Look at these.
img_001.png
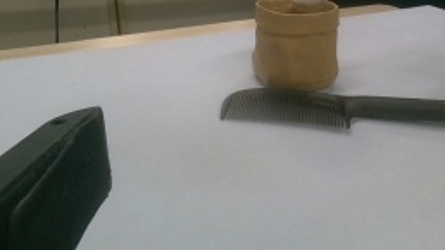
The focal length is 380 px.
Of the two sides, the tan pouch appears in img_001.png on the right.
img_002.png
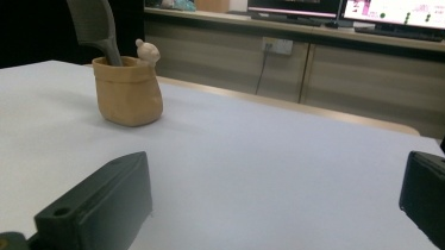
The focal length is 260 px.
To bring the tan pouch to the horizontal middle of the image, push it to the right.
